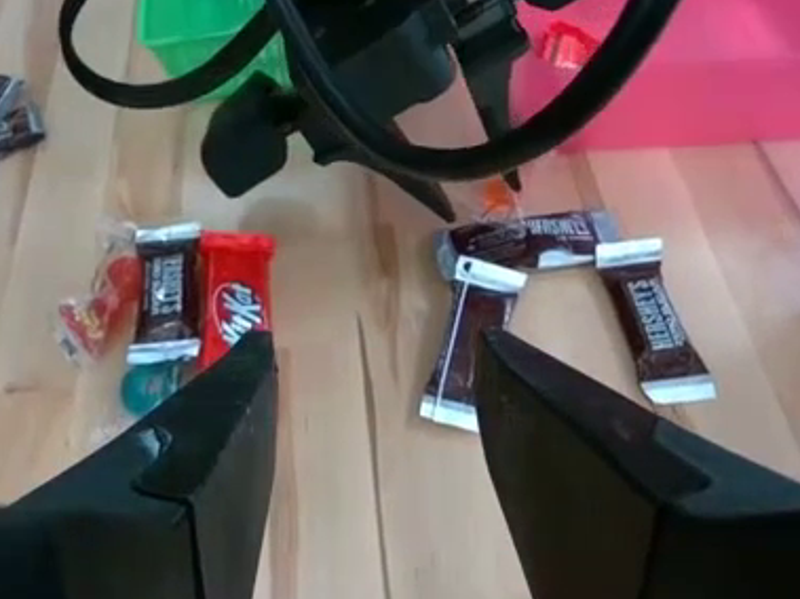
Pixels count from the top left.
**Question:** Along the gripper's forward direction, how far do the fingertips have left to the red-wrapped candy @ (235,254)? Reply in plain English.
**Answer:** The gripper's remaining advance to be level with the red-wrapped candy @ (235,254) is 21.6cm.

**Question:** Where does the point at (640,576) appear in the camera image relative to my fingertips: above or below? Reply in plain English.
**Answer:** The point at (640,576) appears below the fingertips in the camera image.

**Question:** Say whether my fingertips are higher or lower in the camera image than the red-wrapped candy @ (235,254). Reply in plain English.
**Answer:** In the camera image, the fingertips appear lower than the red-wrapped candy @ (235,254).

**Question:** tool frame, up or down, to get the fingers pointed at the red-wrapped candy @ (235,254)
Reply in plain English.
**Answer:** In the gripper's own frame, the vertical direction toward the red-wrapped candy @ (235,254) is down.

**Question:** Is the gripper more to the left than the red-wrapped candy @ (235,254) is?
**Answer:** No

